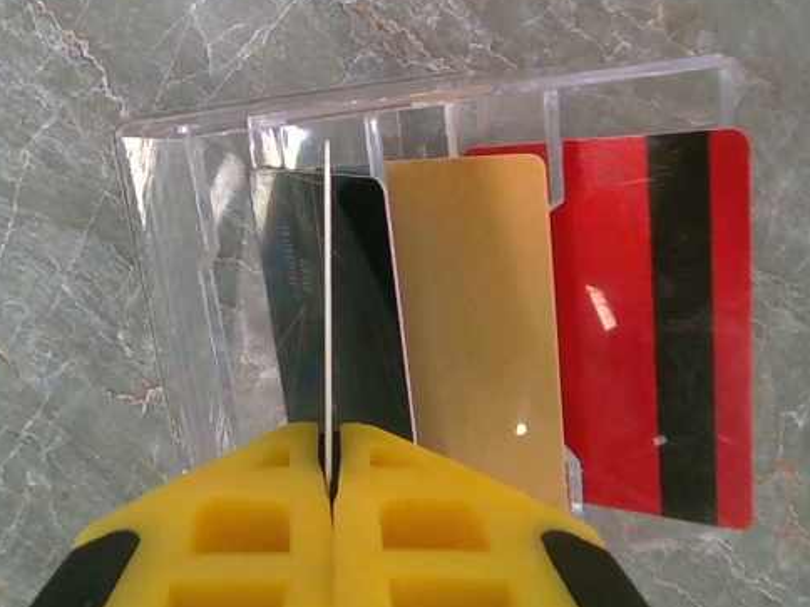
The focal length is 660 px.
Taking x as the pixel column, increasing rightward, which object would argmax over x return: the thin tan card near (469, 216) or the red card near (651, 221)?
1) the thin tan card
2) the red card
2
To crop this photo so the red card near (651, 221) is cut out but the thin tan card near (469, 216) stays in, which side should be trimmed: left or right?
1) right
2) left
1
